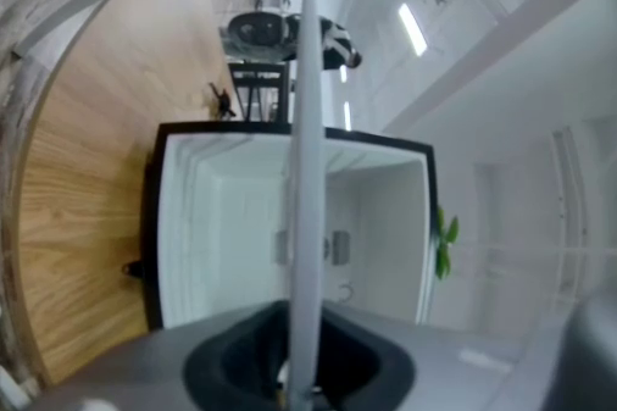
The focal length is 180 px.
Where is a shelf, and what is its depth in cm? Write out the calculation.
Location: (304, 140)
Opposite edges: (292, 223), (324, 224)
Size in the image = √((324 − 292)² + (224 − 223)²) = 32 px
Real size ≈ 1.3 cm
Distance from the camera = focal length × real size ÷ size in the image = 180 × 1.3 ÷ 32 = 7.3 cm
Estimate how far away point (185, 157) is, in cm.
26.3
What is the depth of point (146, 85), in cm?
21.1
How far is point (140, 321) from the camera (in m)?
0.205
